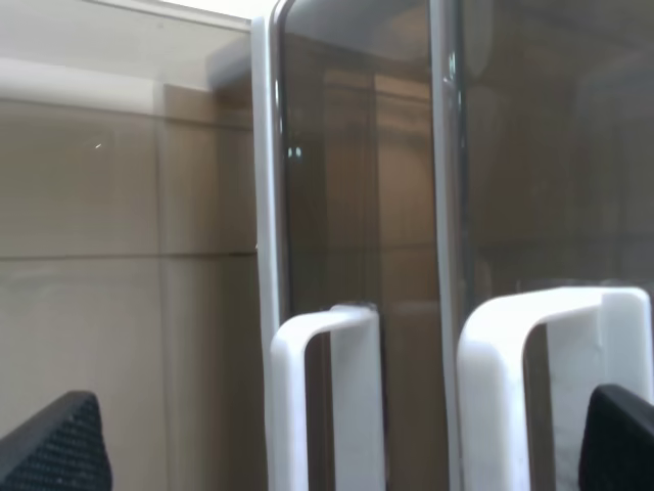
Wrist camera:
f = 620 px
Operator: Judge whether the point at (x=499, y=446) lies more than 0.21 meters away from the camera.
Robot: no
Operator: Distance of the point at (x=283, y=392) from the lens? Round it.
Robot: 0.17 meters
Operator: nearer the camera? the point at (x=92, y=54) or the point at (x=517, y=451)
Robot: the point at (x=517, y=451)
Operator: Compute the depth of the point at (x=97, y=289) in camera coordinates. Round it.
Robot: 0.28 meters
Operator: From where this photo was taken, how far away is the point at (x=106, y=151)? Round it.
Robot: 0.28 meters
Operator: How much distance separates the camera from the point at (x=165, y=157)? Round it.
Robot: 0.30 meters
